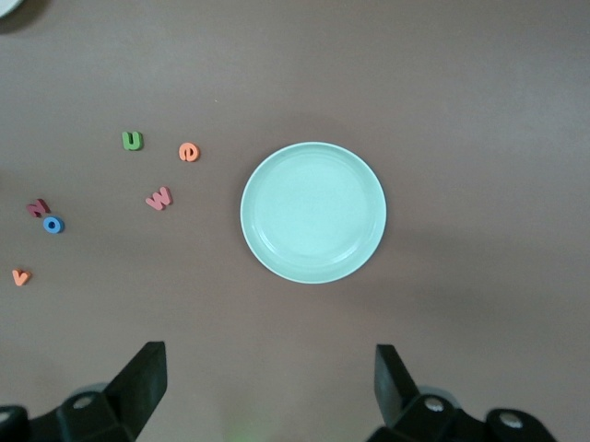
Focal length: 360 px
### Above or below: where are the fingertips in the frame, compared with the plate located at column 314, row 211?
below

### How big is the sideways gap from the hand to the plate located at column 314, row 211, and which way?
0.039 meters right

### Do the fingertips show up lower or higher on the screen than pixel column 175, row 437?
higher

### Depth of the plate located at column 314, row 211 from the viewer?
0.507 meters

